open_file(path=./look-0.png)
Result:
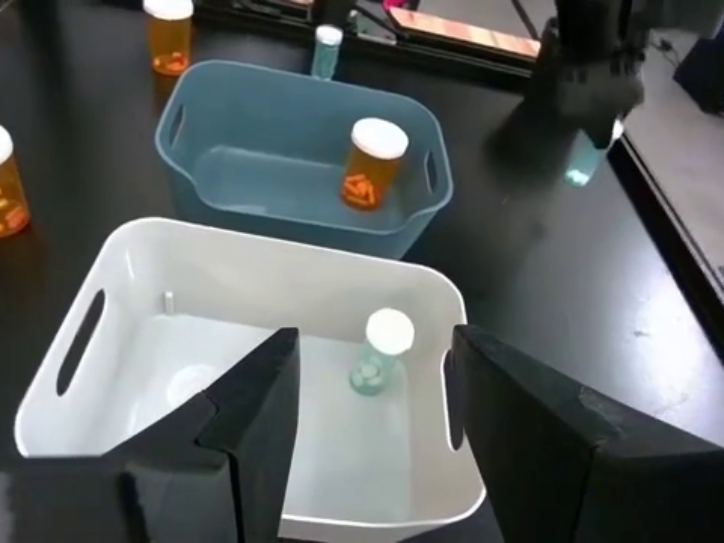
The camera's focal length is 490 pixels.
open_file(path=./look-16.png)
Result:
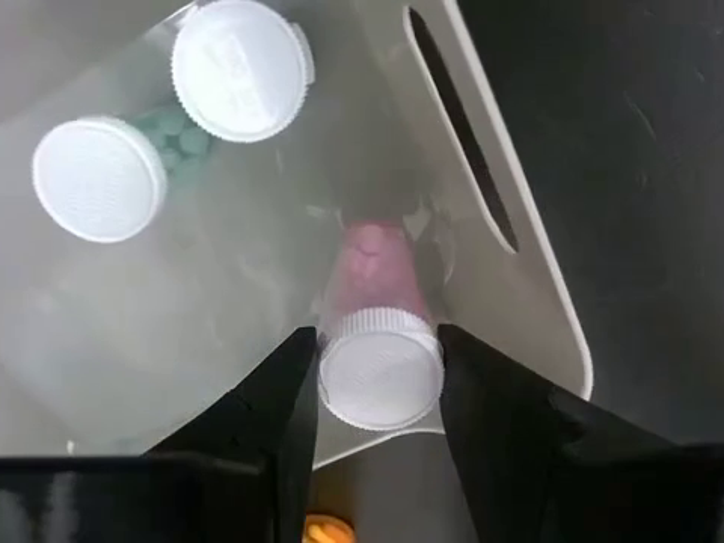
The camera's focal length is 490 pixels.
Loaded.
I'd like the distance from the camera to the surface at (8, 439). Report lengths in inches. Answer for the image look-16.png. 7.0
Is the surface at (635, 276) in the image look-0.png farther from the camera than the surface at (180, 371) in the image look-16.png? yes
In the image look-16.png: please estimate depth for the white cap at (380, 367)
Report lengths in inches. 3.6
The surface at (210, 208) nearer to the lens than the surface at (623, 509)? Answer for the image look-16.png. no
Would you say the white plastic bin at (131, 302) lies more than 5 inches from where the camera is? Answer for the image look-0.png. yes
